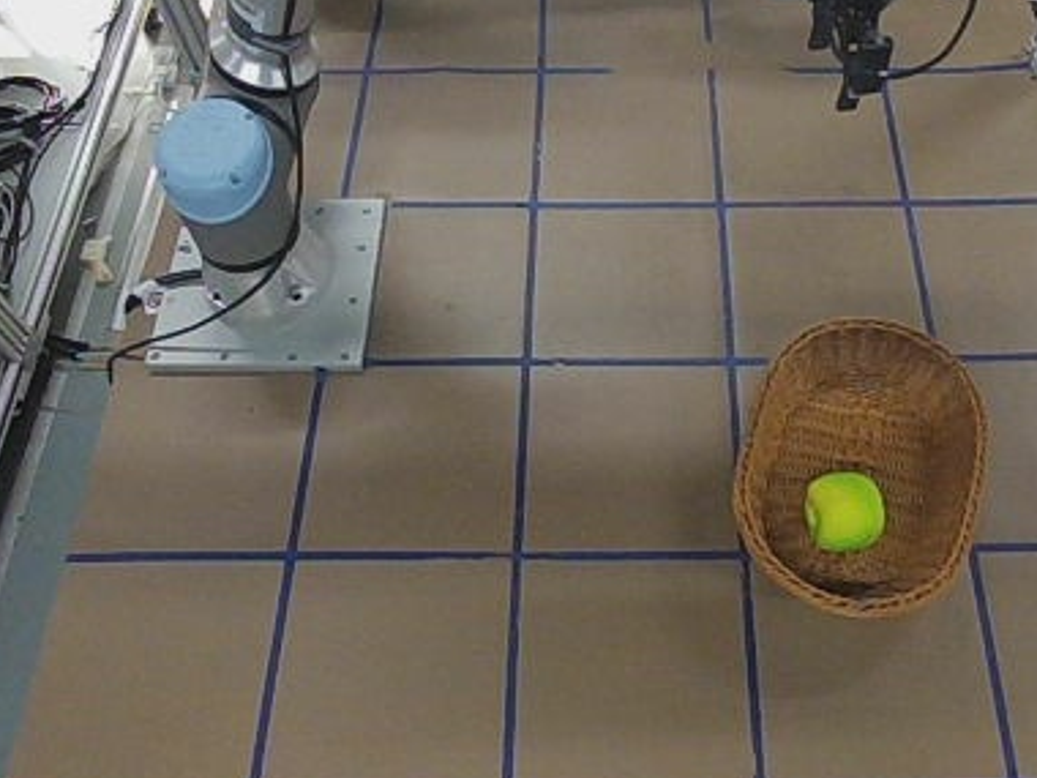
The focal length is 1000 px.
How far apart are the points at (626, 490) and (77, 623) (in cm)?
58.3
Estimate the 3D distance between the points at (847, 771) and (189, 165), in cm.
88.8
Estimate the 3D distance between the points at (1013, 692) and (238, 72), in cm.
102.3
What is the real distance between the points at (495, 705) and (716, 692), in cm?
21.9
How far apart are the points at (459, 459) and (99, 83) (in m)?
1.802
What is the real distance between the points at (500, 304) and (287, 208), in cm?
26.7
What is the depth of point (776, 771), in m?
0.953
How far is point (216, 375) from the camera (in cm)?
117.5
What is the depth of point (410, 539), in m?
1.077
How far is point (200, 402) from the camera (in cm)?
115.4
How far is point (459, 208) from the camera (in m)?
1.299
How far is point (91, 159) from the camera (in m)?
2.248
